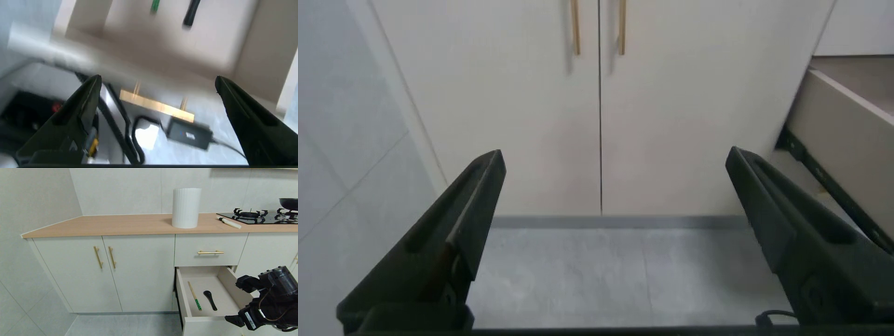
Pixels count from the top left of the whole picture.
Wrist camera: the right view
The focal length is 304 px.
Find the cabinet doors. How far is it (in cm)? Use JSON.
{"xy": [596, 94], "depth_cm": 62.5}
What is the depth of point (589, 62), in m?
0.583
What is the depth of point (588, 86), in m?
0.616
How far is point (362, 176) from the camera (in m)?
0.560
